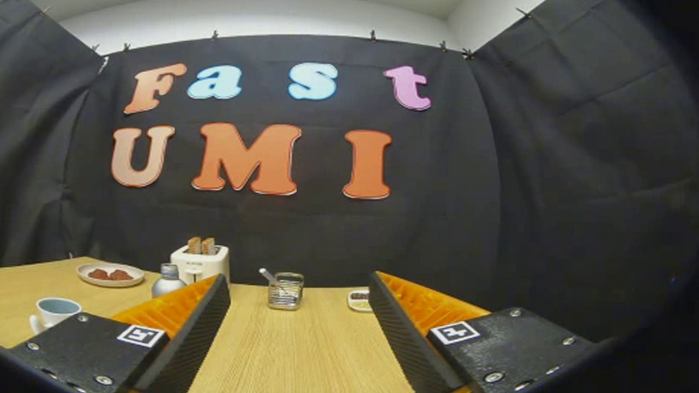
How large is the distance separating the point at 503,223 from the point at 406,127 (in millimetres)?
614

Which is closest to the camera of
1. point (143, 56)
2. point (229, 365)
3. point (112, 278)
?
point (229, 365)

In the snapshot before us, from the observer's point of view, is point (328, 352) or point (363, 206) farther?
point (363, 206)

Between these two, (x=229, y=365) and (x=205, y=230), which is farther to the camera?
(x=205, y=230)

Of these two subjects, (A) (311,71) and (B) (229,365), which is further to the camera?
(A) (311,71)

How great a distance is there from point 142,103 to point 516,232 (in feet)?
5.341

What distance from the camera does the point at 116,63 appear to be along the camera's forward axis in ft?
2.645

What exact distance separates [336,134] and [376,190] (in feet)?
0.883

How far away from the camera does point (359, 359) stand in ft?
1.372

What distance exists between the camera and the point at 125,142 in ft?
2.675

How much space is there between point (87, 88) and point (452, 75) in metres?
1.664

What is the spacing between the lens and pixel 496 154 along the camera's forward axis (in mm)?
1104

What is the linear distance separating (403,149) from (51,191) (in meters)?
1.390

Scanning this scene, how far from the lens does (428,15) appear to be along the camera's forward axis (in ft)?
6.389

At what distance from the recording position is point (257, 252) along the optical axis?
89.3 cm

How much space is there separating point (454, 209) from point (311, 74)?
31.75 inches

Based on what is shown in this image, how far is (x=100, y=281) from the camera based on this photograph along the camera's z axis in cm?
48.4

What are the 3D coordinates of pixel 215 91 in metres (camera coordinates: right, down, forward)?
(-0.491, -0.458, 0.902)

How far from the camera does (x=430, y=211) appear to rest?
102.0cm

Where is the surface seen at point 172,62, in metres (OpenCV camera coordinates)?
(-0.714, -0.653, 0.877)

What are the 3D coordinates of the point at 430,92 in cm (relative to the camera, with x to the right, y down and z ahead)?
(35.7, -48.6, 107.4)

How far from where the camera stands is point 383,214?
0.986m

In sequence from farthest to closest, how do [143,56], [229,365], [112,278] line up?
[143,56]
[112,278]
[229,365]
